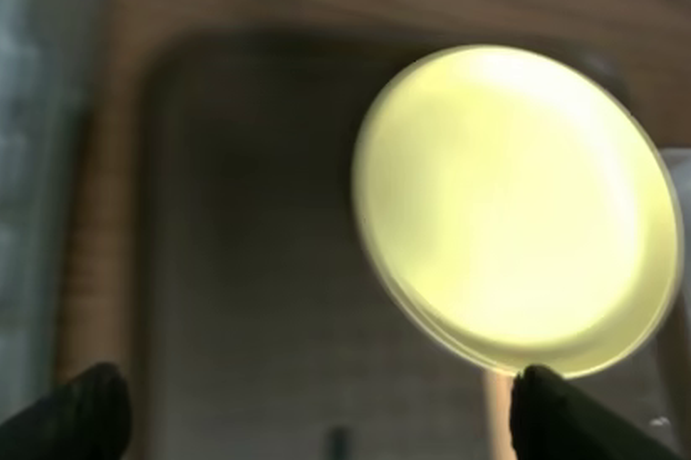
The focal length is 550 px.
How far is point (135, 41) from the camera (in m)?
0.30
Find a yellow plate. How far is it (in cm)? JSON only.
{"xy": [515, 203], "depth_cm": 31.4}
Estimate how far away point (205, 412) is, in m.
0.26
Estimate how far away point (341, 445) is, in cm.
26.1
